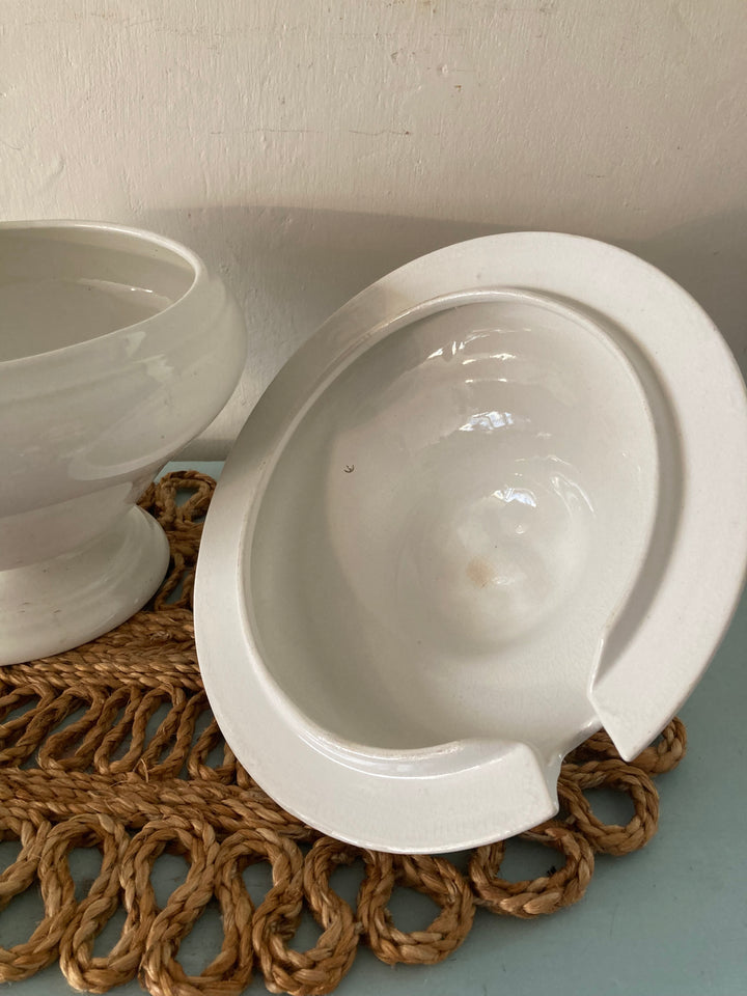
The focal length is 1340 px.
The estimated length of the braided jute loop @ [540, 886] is 4.4 cm.
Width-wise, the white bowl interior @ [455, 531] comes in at 20.3 cm.
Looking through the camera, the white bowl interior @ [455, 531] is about 57.6 cm away.
